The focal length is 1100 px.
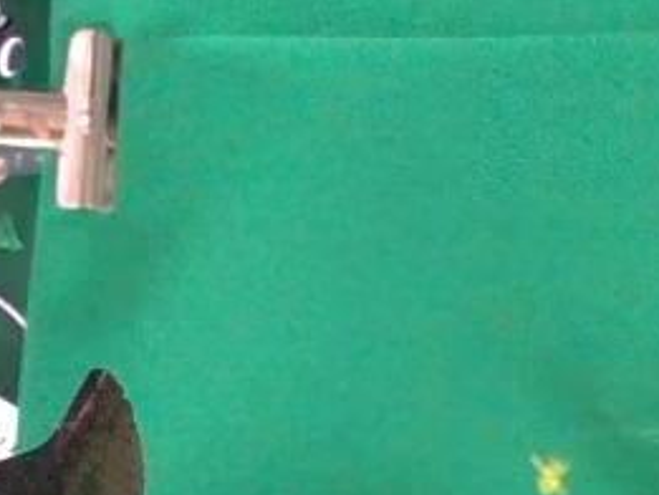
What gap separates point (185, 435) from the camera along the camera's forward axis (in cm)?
36.2

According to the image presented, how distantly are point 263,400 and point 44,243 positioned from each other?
9.7 centimetres

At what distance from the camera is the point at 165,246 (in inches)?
15.43

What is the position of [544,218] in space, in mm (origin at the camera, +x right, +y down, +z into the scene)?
(78, -10, 394)

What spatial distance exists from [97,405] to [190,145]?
0.279 m

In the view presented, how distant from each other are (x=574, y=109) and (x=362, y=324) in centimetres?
11.8

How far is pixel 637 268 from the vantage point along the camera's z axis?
15.15 inches

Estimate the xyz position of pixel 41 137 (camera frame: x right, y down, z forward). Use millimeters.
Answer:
(-101, -38, 404)

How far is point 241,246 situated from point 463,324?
82mm

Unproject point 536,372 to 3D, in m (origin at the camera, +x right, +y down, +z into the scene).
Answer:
(0.071, 0.043, 0.368)

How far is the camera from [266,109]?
1.363 feet

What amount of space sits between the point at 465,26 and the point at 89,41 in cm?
14.1

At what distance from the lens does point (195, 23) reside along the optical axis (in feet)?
1.418

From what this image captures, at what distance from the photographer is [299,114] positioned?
415mm

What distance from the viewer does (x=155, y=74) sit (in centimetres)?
42.2

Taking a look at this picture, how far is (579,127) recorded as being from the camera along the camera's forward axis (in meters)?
0.410

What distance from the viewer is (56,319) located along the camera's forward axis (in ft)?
1.249
